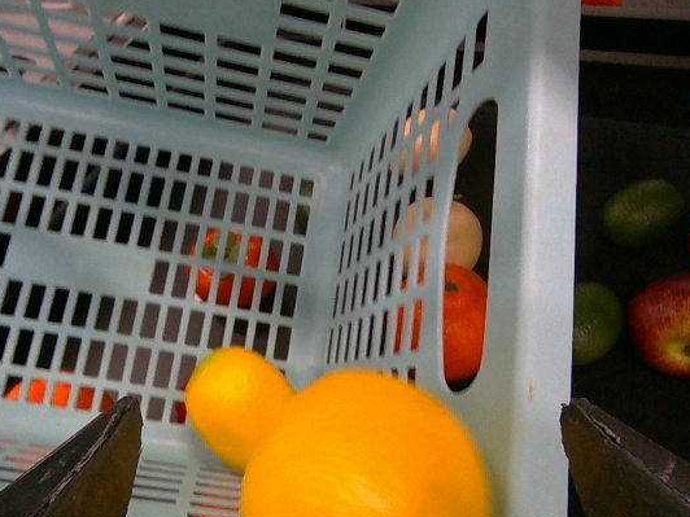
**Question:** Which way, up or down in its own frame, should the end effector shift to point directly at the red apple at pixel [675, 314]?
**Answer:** down

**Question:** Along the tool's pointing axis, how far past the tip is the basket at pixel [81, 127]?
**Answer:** 26.8 cm

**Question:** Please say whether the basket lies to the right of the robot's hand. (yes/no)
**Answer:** no

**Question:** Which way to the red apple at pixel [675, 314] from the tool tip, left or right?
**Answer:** right

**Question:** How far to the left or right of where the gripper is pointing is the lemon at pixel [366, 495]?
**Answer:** right 0.8 cm

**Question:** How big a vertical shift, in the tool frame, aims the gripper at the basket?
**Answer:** up 0.1 cm

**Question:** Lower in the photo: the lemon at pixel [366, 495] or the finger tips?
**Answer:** the lemon at pixel [366, 495]

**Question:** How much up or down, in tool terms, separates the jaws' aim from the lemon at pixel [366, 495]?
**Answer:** down 3.7 cm

